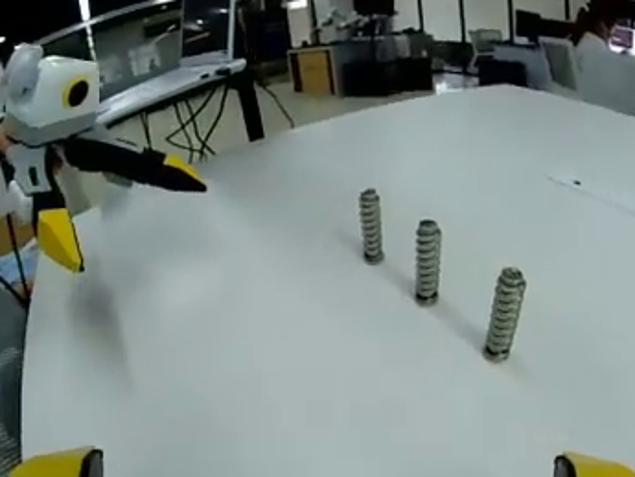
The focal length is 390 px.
**Question:** Along the viewing direction, how far away is the springs at (429, 262)?
**Answer:** 23.3 cm

**Question:** From where the camera sits, does the laptop at (205, 6) lie nearer than point (595, 72)?
**Answer:** Yes

**Question:** What's the distance from my viewpoint to point (284, 21)?
**Answer:** 549.6 cm

